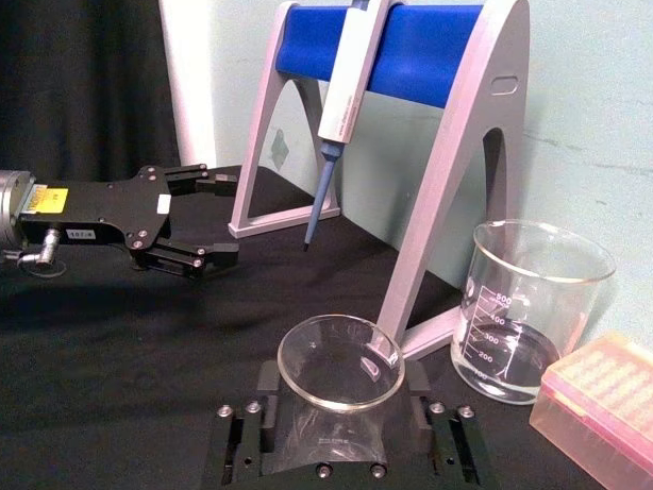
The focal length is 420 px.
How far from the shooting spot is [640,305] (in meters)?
0.313

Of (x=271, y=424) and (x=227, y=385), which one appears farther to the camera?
(x=227, y=385)

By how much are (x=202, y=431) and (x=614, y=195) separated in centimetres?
34.4

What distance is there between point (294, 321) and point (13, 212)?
23.6 centimetres

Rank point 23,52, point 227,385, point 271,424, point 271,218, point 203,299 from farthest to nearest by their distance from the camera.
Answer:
point 23,52
point 271,218
point 203,299
point 227,385
point 271,424

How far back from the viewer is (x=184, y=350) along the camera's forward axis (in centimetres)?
35.6

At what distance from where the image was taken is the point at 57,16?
2.537 feet

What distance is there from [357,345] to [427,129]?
0.354 metres

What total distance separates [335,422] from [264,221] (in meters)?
0.440

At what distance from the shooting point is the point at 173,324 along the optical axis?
383 mm

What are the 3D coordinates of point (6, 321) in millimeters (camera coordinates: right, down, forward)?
(-289, 69, 373)

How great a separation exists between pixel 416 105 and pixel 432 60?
161 mm

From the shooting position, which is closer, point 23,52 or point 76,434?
point 76,434

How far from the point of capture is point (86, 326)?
37.3 centimetres

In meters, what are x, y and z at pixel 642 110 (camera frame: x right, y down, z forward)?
(0.216, -0.092, 0.285)

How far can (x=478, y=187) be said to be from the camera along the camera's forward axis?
1.358 feet

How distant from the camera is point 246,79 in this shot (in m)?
0.811

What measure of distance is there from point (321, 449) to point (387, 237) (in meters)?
0.429

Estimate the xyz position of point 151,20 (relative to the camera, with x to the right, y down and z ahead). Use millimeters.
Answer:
(-366, -471, 864)

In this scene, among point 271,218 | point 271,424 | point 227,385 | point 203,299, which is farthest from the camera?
point 271,218

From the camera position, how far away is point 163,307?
0.404 meters

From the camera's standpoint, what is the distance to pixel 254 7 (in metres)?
0.715

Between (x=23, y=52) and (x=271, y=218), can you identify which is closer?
(x=271, y=218)
